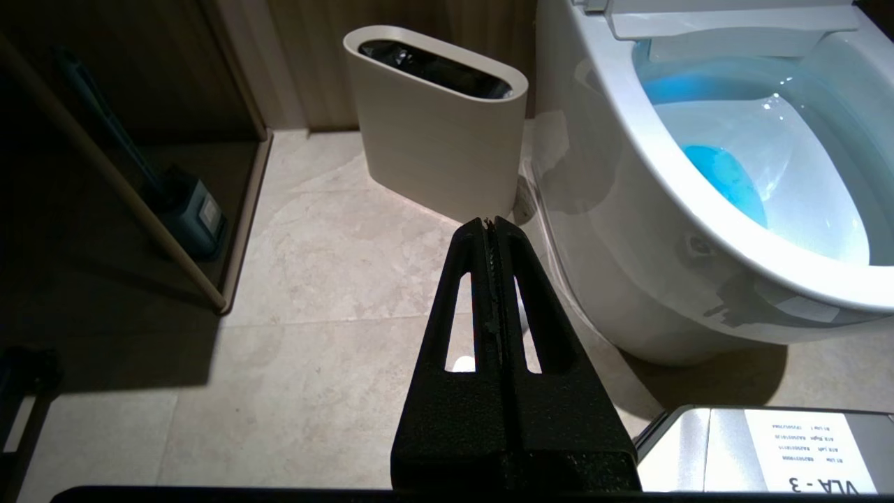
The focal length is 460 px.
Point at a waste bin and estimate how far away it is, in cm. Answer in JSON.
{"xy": [438, 96], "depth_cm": 68.9}
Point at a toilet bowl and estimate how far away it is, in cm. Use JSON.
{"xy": [712, 161], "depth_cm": 70.8}
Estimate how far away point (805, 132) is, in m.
0.623
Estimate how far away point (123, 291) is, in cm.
84.8
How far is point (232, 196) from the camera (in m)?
0.962
